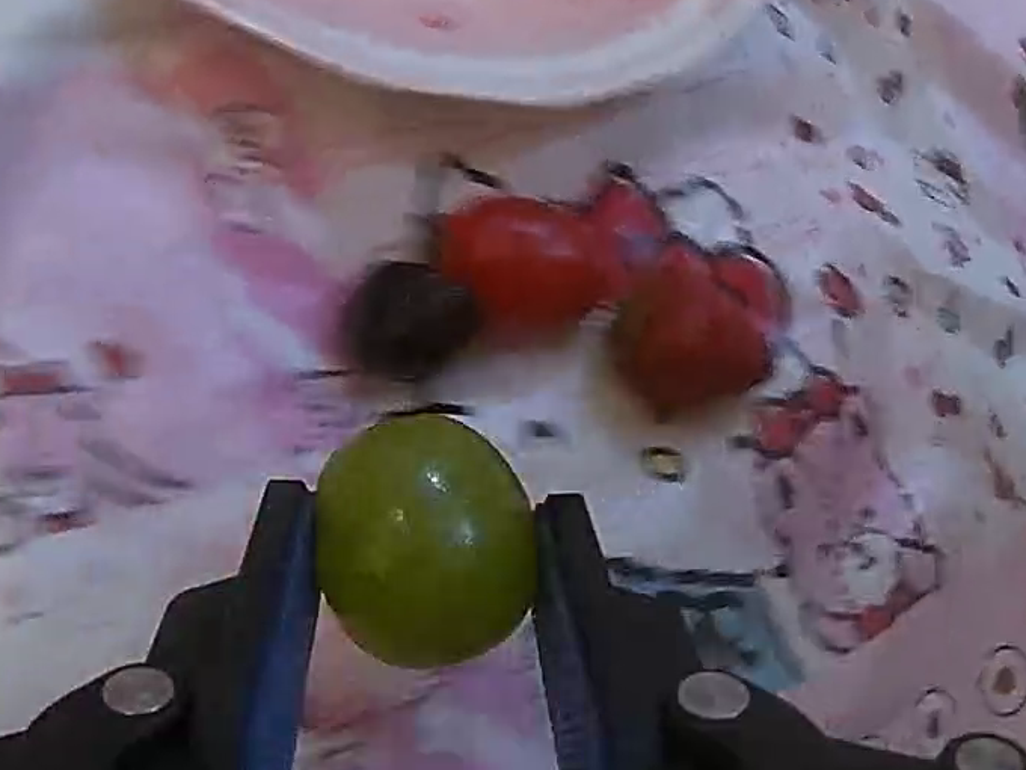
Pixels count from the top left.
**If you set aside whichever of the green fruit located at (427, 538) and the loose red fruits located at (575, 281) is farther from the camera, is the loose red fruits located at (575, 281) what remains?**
no

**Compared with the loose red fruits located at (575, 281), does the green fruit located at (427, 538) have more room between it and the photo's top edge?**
yes

